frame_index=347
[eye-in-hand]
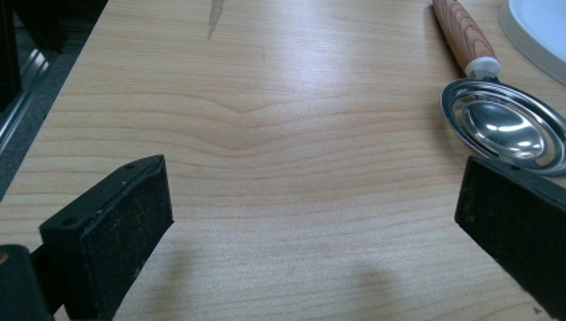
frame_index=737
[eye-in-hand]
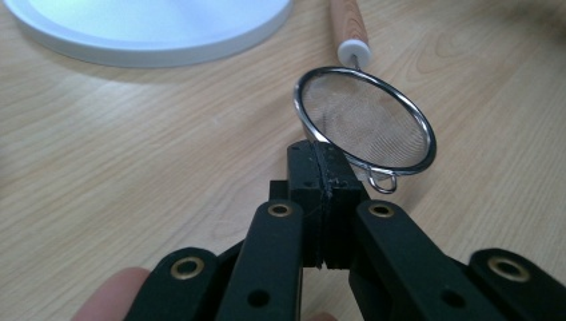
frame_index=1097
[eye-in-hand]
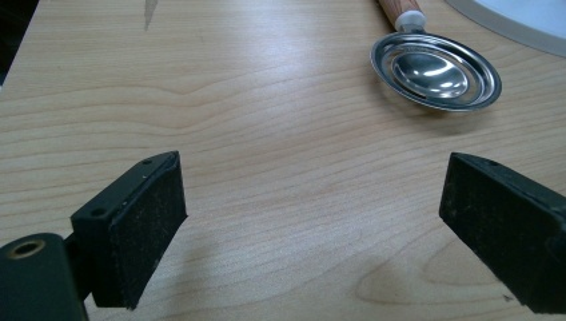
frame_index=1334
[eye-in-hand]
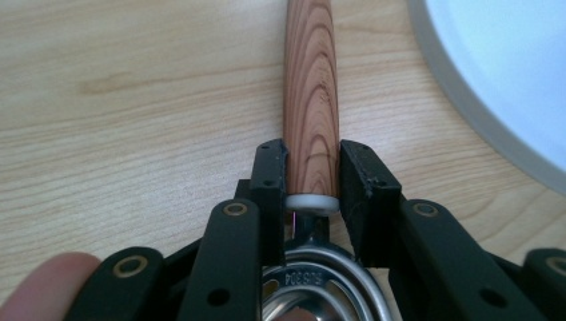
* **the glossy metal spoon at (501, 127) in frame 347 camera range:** 15 cm
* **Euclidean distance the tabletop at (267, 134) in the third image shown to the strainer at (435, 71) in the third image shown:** 11 cm
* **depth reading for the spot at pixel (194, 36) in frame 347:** 19 cm
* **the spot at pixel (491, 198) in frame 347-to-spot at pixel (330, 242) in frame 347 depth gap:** 4 cm
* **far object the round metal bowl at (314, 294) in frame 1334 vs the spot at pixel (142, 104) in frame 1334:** The spot at pixel (142, 104) in frame 1334
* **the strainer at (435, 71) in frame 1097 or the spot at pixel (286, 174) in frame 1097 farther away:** The strainer at (435, 71) in frame 1097
